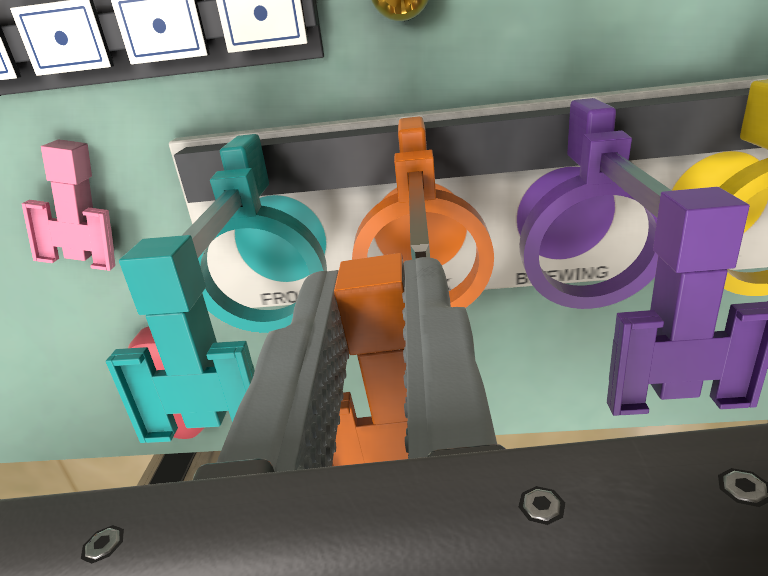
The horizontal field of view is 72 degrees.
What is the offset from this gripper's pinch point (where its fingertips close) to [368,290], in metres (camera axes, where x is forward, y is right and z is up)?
(-0.018, -0.002, 0.001)

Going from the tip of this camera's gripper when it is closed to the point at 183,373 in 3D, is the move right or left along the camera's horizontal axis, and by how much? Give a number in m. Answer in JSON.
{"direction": "left", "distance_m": 0.070}

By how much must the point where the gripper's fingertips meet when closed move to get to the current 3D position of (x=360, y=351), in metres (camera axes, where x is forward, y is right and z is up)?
(-0.008, -0.004, -0.016)

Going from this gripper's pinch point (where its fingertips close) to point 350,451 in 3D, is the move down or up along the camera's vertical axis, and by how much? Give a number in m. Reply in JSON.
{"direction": "down", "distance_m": 0.049}

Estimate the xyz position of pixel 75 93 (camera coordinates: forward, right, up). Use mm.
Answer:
(307, -180, 114)

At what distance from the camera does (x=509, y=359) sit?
1.265 ft

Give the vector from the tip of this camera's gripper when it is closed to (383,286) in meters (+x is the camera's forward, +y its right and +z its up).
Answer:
(-0.018, 0.002, 0.002)

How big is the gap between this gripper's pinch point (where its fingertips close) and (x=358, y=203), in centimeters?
17.4

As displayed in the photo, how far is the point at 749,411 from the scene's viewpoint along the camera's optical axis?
1.316ft

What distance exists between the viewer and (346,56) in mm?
292

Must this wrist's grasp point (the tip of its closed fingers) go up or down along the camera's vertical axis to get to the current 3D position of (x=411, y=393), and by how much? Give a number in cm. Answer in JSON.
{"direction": "down", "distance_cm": 1.7}

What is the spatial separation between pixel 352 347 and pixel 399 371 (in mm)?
15

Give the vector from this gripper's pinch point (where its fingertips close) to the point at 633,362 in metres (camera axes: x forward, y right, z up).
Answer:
(0.027, 0.088, -0.024)

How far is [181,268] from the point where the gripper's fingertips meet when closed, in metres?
0.069

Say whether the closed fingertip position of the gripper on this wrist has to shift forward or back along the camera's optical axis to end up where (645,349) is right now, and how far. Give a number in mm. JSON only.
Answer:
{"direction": "forward", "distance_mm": 25}

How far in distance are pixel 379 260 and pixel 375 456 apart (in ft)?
0.204

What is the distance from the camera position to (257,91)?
30.3cm

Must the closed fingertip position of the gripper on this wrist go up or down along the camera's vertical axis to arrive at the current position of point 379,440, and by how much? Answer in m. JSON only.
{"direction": "down", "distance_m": 0.044}

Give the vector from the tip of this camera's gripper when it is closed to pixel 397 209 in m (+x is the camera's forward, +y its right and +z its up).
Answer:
(0.102, 0.009, 0.040)
